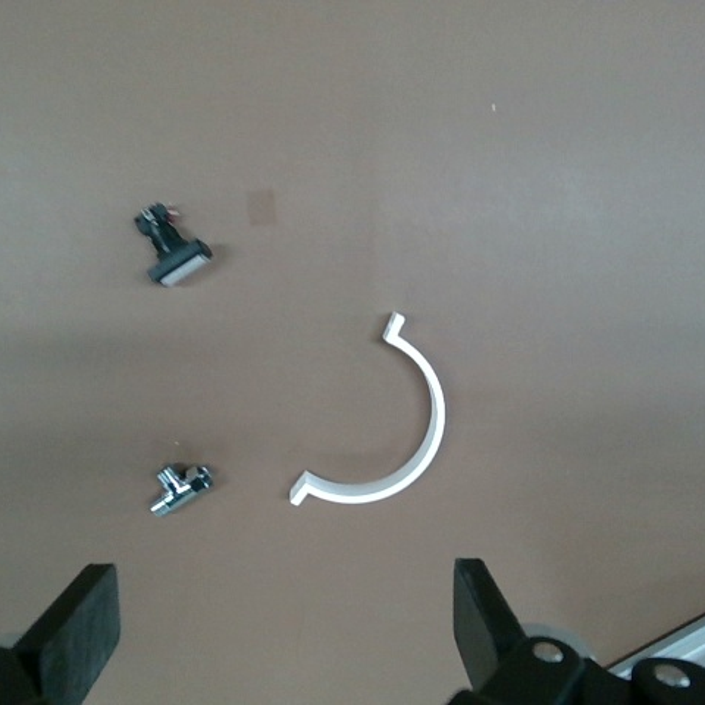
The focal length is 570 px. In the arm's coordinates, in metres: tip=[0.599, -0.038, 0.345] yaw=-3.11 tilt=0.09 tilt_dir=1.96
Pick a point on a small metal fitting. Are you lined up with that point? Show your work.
Small metal fitting: pixel (181, 488)
Where the gripper would land: (300, 361)
Error right in the image ≈ -0.109 m
Error up in the image ≈ -0.110 m
Image right, in the arm's axes = (cos(yaw), sin(yaw)) = (cos(-3.11), sin(-3.11)) = (-1.000, -0.032)
Image up, in the arm's axes = (-sin(yaw), cos(yaw)) = (0.032, -1.000)
Move = error right · image right + error up · image up = -0.109 · (-1.000, -0.032) + (-0.110) · (0.032, -1.000) = (0.105, 0.113) m
Goal = tip + move = (0.599, -0.038) + (0.105, 0.113) = (0.704, 0.075) m
Length of the move = √(0.105² + 0.113²) = 0.154 m
Lined up (within 0.02 m)? 0.154 ≥ 0.02, so no
